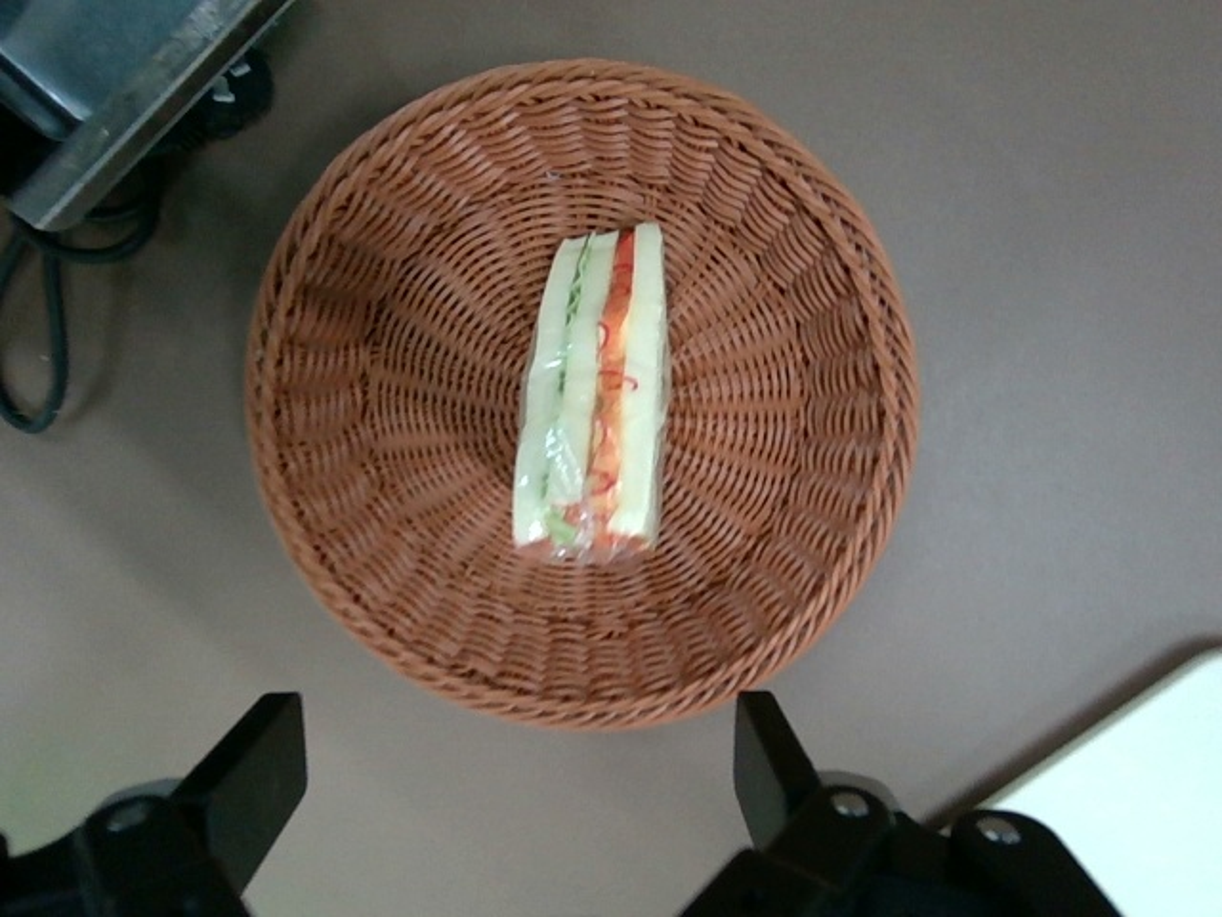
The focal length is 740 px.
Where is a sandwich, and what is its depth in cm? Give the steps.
Pixel: (590, 394)
Edge pixels: (523, 386), (666, 397)
Apparent size = sqrt((666 - 523)**2 + (397 - 386)**2) = 143 px
Physical size ~ 5.5 cm
Distance = focal length * physical size / apparent size = 740 * 5.5 / 143 = 28.5 cm
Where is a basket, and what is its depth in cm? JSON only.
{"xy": [802, 478], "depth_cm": 36.0}
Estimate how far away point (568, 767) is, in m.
0.42
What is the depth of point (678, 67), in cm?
34.0
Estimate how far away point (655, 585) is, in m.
0.38
